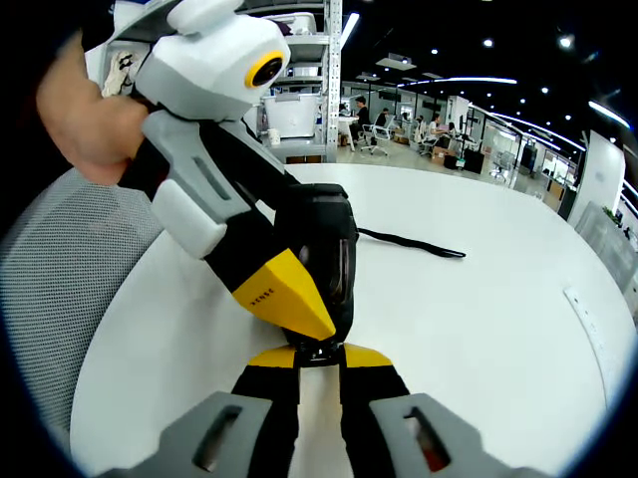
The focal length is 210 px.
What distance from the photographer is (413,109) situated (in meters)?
4.60

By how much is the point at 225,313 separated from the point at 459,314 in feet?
0.62

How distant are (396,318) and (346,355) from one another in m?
0.07

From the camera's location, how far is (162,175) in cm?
6.5

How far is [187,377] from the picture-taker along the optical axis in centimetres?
9.8

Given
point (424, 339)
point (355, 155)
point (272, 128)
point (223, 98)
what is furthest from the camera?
point (355, 155)

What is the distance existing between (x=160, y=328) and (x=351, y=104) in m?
5.50

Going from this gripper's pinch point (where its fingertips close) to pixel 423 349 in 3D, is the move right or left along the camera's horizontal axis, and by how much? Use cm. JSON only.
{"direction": "right", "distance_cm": 6.6}

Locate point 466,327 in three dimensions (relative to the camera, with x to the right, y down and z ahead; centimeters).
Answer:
(11.6, 6.6, 13.4)

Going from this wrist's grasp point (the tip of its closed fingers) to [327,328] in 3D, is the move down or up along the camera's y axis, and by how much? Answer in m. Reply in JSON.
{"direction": "up", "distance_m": 0.023}

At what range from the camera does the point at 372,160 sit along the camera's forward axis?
11.491 feet

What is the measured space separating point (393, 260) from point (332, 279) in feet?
0.39

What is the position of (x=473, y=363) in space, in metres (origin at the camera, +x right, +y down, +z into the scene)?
(0.109, 0.086, 0.107)

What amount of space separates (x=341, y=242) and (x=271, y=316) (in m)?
0.05

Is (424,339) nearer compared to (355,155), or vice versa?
(424,339)

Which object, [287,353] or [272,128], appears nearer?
[287,353]

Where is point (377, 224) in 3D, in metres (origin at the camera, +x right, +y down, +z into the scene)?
(0.067, -0.027, 0.253)

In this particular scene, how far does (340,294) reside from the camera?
0.344 ft

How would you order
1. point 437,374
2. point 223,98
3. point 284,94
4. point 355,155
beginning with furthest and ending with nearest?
point 355,155, point 284,94, point 437,374, point 223,98

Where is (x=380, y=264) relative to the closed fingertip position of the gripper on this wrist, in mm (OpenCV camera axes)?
(50, -45, 70)

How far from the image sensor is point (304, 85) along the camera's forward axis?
178.1 cm

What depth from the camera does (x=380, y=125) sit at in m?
4.16

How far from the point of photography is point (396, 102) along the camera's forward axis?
181.38 inches

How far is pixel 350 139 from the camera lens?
3.81 meters

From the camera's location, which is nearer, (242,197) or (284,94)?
(242,197)

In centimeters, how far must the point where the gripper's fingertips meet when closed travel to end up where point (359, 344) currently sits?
2.2

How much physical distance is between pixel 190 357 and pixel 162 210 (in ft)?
0.35
